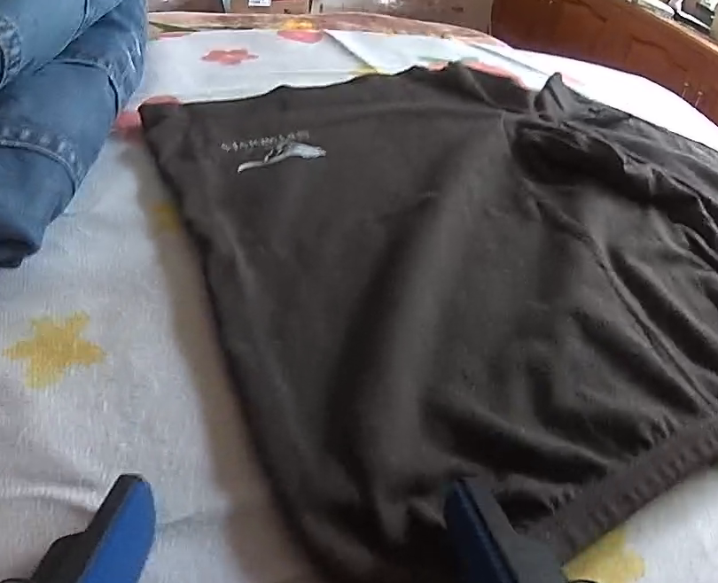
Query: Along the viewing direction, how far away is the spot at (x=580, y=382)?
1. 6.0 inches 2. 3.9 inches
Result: 1. 6.0 inches
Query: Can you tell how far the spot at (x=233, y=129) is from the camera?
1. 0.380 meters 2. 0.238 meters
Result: 2. 0.238 meters
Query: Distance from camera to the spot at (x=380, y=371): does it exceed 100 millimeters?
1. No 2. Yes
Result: 2. Yes
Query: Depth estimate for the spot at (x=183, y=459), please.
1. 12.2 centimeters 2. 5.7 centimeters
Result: 1. 12.2 centimeters
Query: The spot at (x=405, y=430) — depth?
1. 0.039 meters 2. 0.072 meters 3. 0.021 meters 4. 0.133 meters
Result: 4. 0.133 meters
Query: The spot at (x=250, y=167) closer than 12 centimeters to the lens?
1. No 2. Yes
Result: 1. No
